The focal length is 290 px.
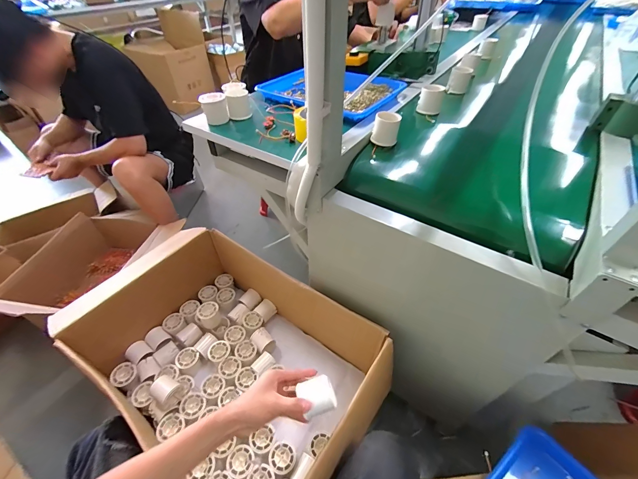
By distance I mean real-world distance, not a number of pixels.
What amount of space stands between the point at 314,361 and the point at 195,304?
38.7 centimetres

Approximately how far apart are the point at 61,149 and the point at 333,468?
159.1 centimetres

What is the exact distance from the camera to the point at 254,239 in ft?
4.906

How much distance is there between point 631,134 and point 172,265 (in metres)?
1.059

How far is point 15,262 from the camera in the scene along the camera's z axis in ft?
3.434

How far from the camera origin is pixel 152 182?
3.563ft

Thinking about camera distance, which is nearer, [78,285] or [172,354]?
[172,354]

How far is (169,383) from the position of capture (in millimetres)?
655

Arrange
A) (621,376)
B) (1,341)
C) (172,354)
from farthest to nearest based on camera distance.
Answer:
(1,341), (172,354), (621,376)

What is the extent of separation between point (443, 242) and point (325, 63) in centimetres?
32.7

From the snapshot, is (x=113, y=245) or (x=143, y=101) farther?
(x=113, y=245)

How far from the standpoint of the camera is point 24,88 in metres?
1.512

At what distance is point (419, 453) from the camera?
821 millimetres

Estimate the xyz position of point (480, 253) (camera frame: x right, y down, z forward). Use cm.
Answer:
(25.0, 2.1, 44.4)

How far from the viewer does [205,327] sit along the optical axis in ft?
2.619

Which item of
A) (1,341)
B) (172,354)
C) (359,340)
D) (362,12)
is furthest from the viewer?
(362,12)

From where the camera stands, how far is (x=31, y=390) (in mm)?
948

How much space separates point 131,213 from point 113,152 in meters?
0.305

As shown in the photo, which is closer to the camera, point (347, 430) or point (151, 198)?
point (347, 430)

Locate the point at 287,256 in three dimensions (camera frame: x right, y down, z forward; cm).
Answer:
(-17.0, 9.1, 153.6)

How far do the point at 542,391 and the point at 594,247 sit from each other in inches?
13.58

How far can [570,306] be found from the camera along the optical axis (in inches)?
15.17

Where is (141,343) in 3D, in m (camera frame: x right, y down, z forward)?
(-0.479, 0.281, 0.773)
